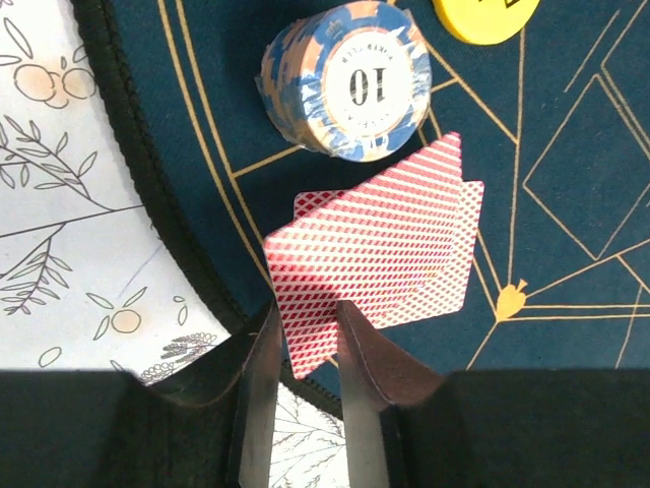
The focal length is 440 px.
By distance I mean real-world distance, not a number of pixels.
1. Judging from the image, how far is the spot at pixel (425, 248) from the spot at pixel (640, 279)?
approximately 18.7 cm
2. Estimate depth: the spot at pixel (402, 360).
approximately 9.0 cm
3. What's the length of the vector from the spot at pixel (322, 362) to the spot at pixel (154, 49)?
approximately 12.1 cm
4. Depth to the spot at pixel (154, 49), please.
approximately 11.9 cm
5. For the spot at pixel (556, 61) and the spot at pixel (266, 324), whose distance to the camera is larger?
the spot at pixel (556, 61)
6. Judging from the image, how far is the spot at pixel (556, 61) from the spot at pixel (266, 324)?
approximately 16.4 cm
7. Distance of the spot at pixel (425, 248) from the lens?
approximately 17.9 cm
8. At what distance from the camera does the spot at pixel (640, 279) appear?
approximately 27.6 cm
